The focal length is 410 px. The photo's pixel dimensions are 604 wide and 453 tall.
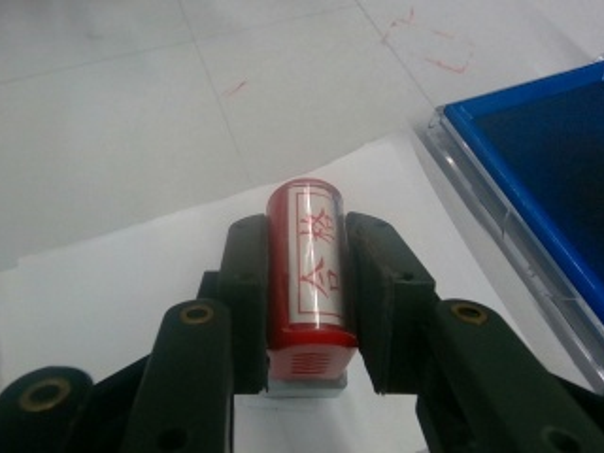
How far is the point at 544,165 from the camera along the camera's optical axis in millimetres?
159

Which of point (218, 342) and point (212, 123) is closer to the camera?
point (218, 342)

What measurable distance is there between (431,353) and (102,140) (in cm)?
15.8

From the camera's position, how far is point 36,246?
146mm

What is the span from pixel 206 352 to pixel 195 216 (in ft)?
0.31

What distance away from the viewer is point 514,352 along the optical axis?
63 mm

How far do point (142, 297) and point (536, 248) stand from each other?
0.443 feet

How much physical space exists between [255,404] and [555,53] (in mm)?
220

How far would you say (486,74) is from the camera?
0.20m

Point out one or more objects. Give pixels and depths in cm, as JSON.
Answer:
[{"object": "white paper", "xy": [106, 284], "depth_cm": 13.6}, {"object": "red stamp", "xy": [310, 274], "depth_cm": 8.8}]

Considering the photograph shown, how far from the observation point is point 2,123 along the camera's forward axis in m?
0.17

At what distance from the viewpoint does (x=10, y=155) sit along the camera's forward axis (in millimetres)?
164

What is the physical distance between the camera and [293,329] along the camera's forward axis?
0.269 feet

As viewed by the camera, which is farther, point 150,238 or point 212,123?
point 212,123

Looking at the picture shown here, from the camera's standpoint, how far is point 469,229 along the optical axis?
0.16 meters

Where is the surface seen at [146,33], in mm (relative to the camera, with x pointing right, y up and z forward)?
(-81, 100, 205)

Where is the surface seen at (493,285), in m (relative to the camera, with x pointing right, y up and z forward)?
(0.067, -0.021, 0.149)

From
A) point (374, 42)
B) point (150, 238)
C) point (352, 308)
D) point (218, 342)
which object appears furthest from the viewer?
point (374, 42)
